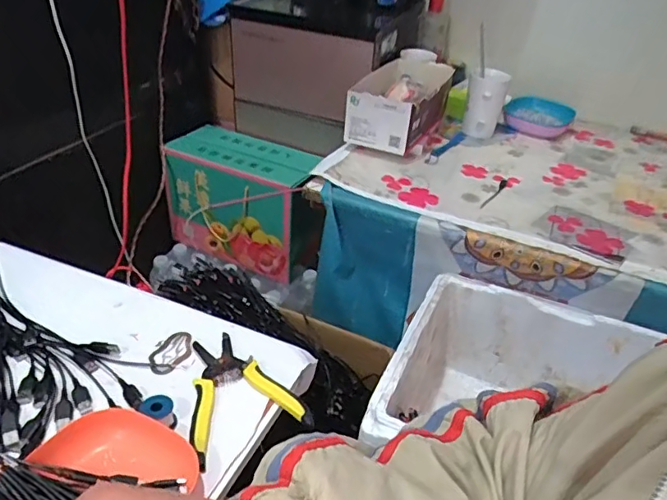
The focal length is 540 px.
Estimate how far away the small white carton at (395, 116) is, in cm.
103.9
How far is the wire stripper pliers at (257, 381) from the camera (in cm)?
55.3
